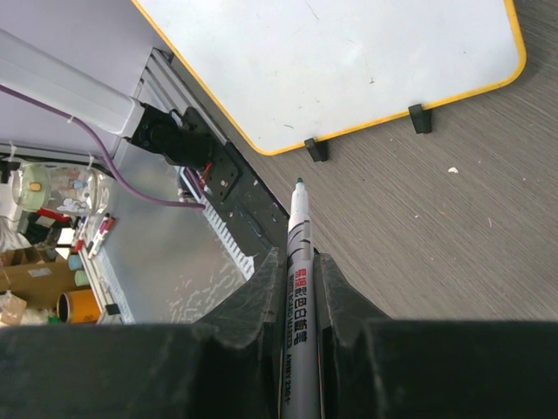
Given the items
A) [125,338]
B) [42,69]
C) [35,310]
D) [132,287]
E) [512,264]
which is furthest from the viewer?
[35,310]

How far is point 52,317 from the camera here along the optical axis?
2769 millimetres

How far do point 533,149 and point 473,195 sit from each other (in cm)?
6.7

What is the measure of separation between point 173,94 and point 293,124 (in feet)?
1.25

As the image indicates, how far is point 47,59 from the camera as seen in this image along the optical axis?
461 mm

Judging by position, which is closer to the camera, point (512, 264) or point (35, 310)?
point (512, 264)

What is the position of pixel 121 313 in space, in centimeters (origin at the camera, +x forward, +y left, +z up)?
(87.8, 35.4, -23.6)

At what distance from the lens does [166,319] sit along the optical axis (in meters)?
0.75

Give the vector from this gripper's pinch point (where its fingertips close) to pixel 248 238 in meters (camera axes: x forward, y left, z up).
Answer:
(0.445, 0.055, -0.026)

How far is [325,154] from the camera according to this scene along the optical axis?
0.49 metres

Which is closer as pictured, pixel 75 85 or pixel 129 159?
pixel 75 85

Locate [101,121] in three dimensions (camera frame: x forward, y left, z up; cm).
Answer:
(52.0, 23.4, 11.6)

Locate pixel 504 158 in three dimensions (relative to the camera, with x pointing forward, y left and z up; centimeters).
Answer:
(34.9, -21.9, 5.0)

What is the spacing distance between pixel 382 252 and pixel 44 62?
1.486 feet

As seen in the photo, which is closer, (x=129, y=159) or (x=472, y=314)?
(x=472, y=314)

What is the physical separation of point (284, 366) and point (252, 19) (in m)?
0.38

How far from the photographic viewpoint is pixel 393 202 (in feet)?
1.41

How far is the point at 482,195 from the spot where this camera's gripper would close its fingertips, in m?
0.29

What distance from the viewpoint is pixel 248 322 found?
0.08 metres

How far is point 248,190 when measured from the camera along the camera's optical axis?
0.60m

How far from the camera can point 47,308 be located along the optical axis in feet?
8.98

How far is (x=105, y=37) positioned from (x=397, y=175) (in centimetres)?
65.3

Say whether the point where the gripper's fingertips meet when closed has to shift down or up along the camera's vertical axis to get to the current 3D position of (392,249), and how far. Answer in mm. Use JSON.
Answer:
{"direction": "down", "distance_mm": 26}

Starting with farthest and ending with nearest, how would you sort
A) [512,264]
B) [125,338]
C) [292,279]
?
[512,264], [292,279], [125,338]

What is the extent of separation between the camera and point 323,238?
0.50 m

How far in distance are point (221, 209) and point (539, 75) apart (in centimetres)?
47.4

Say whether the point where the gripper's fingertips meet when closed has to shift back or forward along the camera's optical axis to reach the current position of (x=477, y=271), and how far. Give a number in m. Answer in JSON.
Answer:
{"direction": "forward", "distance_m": 0.214}
